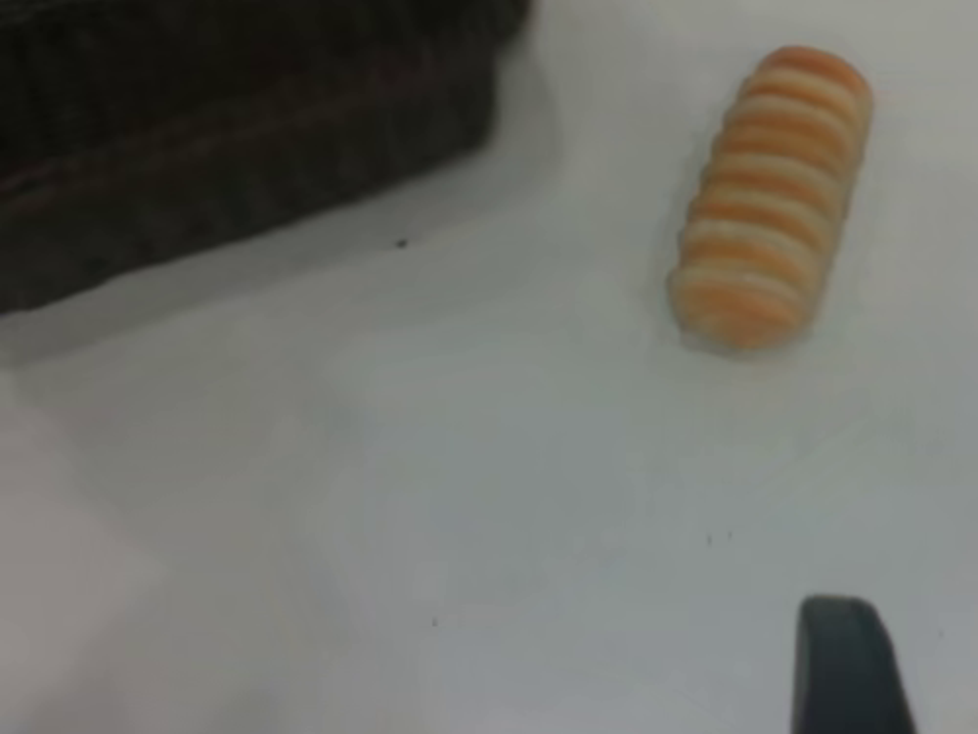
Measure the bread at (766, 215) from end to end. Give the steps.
Real span ≈ 13.5 cm
Endpoints: (727, 347), (816, 49)
Apparent span = sqrt((816 - 727)^2 + (347 - 49)^2) = 311 px
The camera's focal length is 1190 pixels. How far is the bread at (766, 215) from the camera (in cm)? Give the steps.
Depth = focal length * real span / apparent span = 1190 * 13.5 / 311 = 51.7 cm
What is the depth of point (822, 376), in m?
0.501
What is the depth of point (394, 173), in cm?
52.2
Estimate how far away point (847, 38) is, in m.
0.577
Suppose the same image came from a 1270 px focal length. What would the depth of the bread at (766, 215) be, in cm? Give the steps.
Depth = focal length * real span / apparent span = 1270 * 13.5 / 311 = 55.1 cm
